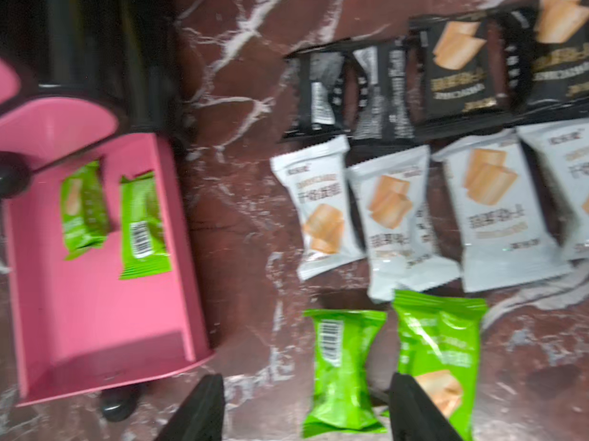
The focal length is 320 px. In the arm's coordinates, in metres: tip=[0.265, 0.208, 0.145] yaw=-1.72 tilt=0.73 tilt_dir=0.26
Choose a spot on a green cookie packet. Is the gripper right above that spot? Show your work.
Green cookie packet: at (437, 322)
Going straight down, the gripper lands at: (367, 330)
Error right in the image ≈ 0.042 m
Error up in the image ≈ 0.006 m
Image right, in the arm's axes = (cos(yaw), sin(yaw)) = (cos(-1.72), sin(-1.72)) = (-0.149, -0.989)
Image up, in the arm's axes = (-sin(yaw), cos(yaw)) = (0.989, -0.149)
Move = error right × image right + error up × image up = 0.042 × (-0.149, -0.989) + 0.006 × (0.989, -0.149) = (0.000, -0.042) m
New position = tip + move = (0.265, 0.208) + (0.000, -0.042) = (0.265, 0.166) m
Distance to move = √(0.000² + (-0.042)²) = 0.042 m
Lined up (within 0.02 m)? 0.042 ≥ 0.02, so no
